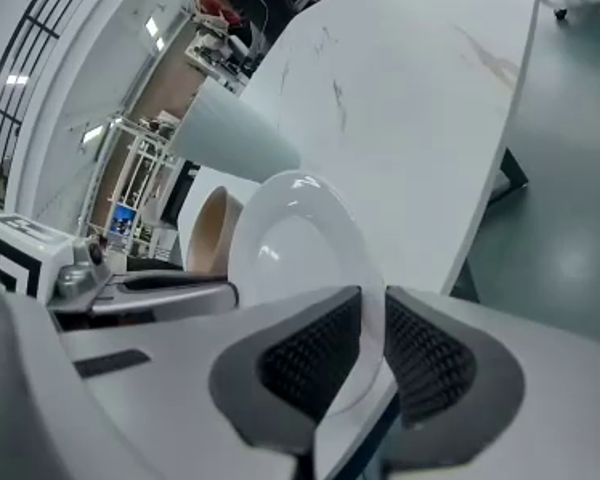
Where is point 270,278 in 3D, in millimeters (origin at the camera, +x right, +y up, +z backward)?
(-20, -26, -176)

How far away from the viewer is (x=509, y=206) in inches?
25.40

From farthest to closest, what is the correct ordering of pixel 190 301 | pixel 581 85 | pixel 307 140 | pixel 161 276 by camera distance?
pixel 581 85 > pixel 307 140 > pixel 161 276 > pixel 190 301

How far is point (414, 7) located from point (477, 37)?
0.395 ft

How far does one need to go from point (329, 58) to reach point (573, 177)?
2.928 feet

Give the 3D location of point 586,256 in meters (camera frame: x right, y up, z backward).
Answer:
(0.840, -0.128, -0.432)

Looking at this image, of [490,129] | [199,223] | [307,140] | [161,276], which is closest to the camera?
[490,129]

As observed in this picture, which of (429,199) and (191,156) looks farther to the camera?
(191,156)

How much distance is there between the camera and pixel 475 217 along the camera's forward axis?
10.9 centimetres

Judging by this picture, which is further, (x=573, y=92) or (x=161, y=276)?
(x=573, y=92)

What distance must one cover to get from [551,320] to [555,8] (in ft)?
4.867

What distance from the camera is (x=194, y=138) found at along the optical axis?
198 mm

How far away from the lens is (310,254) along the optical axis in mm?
152

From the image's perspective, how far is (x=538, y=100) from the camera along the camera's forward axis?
54.5cm

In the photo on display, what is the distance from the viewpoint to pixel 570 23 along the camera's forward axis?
344 millimetres

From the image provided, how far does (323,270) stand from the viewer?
14.7 cm

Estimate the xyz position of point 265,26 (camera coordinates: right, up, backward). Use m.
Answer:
(-0.315, 1.291, -1.189)

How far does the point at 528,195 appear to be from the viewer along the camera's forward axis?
58.9 centimetres

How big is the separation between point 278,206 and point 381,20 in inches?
10.54

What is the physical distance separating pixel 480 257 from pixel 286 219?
84.2 cm

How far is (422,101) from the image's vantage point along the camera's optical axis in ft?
0.461

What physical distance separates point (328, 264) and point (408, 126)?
0.112 m

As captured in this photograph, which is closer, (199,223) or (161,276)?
(161,276)
